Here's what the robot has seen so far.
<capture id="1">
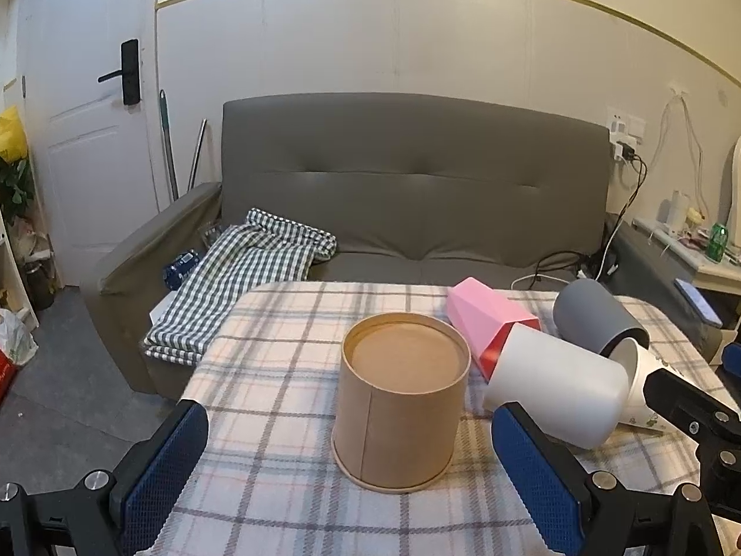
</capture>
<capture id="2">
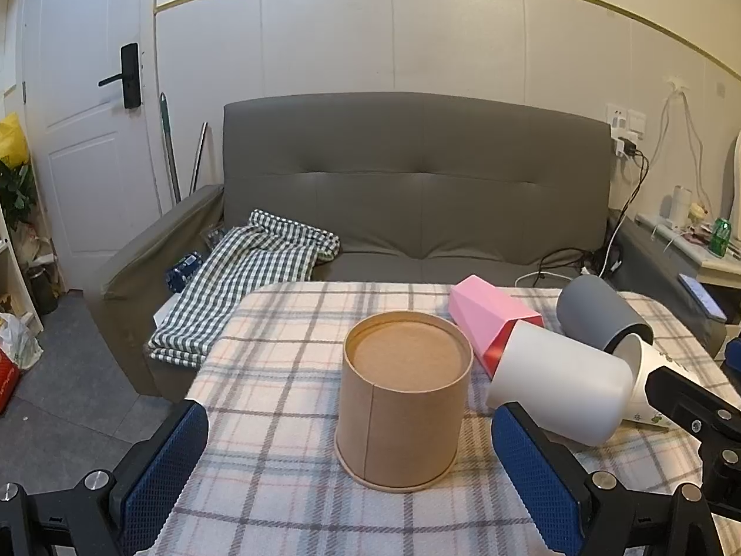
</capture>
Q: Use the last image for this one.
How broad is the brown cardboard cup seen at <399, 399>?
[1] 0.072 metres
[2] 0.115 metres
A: [1]
